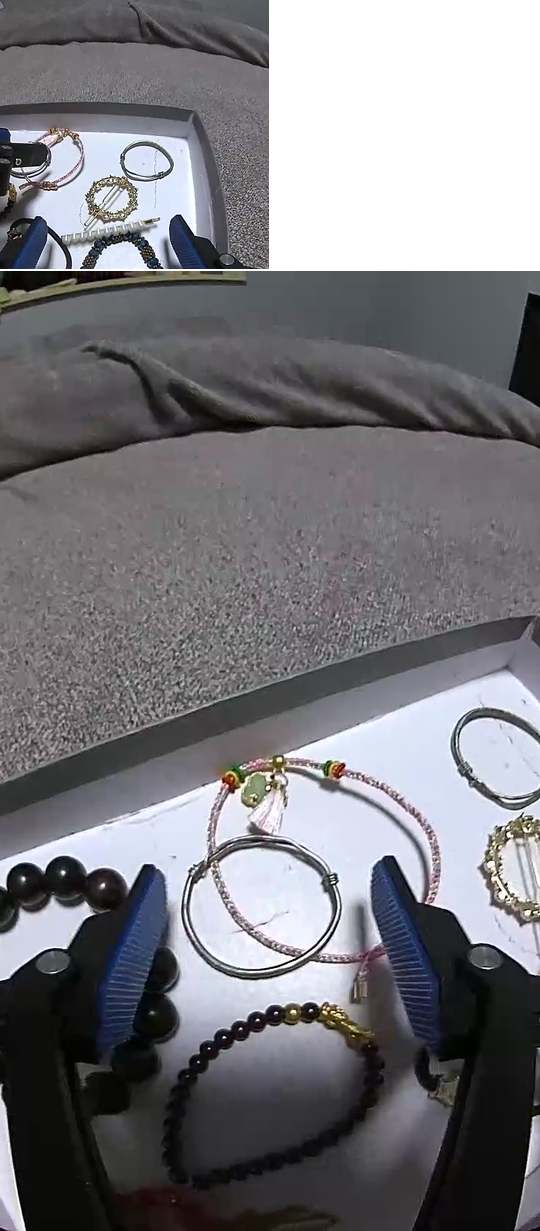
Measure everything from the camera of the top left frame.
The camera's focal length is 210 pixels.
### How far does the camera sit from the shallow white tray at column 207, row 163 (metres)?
0.155 metres

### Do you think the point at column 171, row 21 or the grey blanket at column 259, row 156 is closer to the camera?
the grey blanket at column 259, row 156

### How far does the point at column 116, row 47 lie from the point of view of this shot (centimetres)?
50.4 centimetres

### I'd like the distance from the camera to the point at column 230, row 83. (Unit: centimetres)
36.8 centimetres

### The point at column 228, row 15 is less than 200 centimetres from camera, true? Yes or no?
yes

